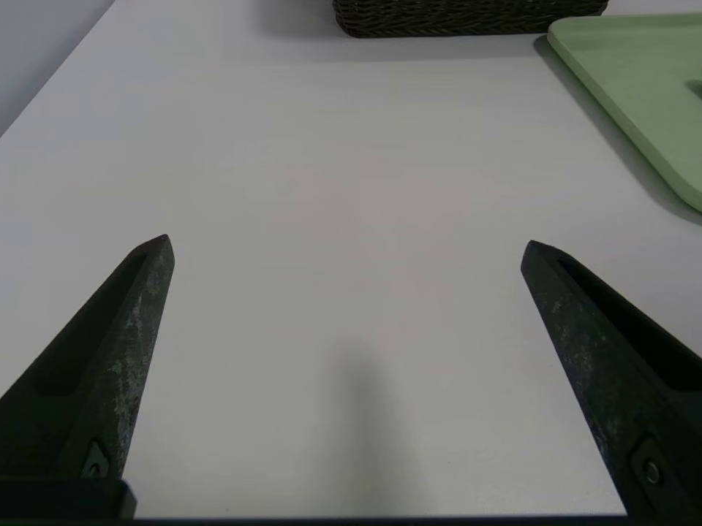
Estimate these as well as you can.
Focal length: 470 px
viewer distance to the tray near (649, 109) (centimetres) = 33.9
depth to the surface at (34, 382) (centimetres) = 7.1
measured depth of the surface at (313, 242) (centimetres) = 24.6
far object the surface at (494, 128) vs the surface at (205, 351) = surface at (494, 128)
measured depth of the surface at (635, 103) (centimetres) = 34.6
